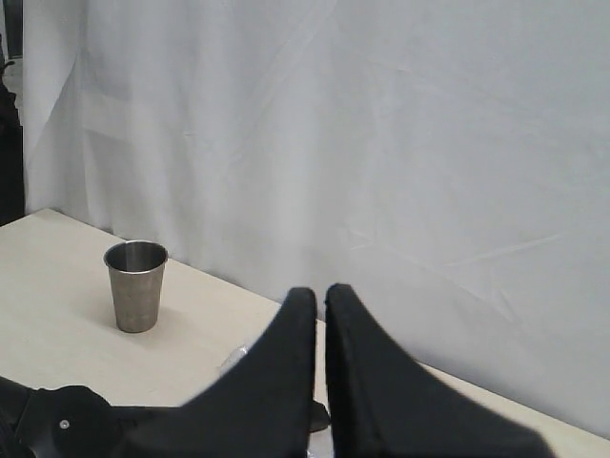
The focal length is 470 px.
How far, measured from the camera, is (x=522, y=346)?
0.73 m

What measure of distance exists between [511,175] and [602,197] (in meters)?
0.11

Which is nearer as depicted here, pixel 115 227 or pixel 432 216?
pixel 432 216

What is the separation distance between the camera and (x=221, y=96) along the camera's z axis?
76.2 cm

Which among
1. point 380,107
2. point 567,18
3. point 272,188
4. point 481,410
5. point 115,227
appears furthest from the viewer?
point 115,227

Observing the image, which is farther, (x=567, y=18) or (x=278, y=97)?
(x=278, y=97)

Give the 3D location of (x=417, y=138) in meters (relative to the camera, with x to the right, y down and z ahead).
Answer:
(0.162, -0.103, 0.670)

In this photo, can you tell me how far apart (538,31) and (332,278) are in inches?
18.55

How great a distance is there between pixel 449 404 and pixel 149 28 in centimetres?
81.5

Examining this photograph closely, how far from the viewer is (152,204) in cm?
90.5

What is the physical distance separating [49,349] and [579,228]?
758 millimetres

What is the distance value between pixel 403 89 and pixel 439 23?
0.303 feet

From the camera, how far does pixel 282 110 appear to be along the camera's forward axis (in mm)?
731

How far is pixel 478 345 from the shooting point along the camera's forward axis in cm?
75.4

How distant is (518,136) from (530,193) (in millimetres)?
80

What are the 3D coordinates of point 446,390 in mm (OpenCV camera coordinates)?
(21, 27, 70)

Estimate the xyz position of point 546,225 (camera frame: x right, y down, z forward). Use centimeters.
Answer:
(33.2, 2.0, 64.8)

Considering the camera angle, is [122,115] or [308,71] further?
[122,115]

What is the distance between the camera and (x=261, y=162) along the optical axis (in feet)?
2.56

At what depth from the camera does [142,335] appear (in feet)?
2.42

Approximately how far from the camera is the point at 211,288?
0.87 meters

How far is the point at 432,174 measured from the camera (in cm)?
68.1

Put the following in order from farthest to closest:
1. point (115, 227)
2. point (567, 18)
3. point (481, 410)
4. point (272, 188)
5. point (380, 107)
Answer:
point (115, 227) → point (272, 188) → point (380, 107) → point (567, 18) → point (481, 410)
